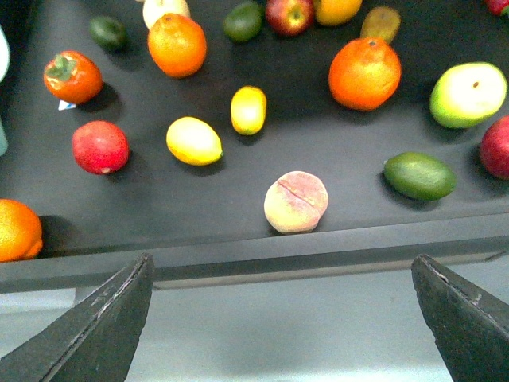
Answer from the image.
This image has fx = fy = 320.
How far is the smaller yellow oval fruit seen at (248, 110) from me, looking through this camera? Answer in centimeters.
47.4
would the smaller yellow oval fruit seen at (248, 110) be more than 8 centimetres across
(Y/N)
N
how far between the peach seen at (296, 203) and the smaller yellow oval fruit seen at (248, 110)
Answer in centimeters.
17.2
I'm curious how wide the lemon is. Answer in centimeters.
8.3
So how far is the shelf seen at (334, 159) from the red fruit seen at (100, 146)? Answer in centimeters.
34.3
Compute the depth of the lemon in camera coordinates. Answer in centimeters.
45.5
